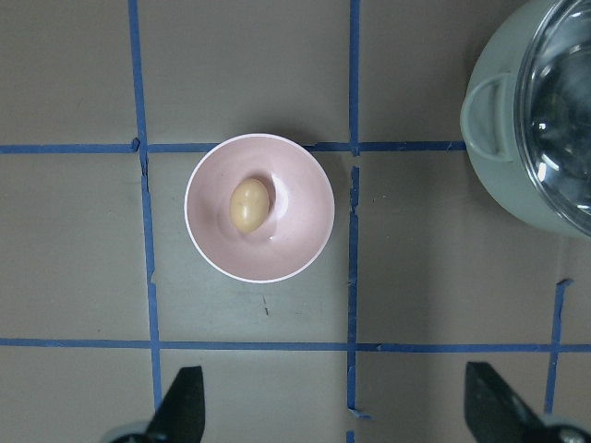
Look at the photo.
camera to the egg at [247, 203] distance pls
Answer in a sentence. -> In camera coordinates, the egg at [247, 203] has a depth of 0.445 metres.
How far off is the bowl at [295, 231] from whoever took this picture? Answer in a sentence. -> The estimated depth of the bowl at [295, 231] from the camera is 0.470 metres.
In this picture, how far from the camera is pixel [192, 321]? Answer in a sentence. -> Measured from the camera, pixel [192, 321] is 0.515 metres away.
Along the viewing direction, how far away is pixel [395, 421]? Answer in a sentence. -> The estimated depth of pixel [395, 421] from the camera is 0.526 metres.
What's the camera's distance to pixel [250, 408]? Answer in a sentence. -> In this image, the depth of pixel [250, 408] is roughly 0.531 metres.
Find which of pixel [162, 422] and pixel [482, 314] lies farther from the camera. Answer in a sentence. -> For pixel [162, 422] versus pixel [482, 314], the deeper object is pixel [482, 314].
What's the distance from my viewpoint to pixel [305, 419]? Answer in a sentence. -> From the look of it, pixel [305, 419] is 0.530 metres from the camera.
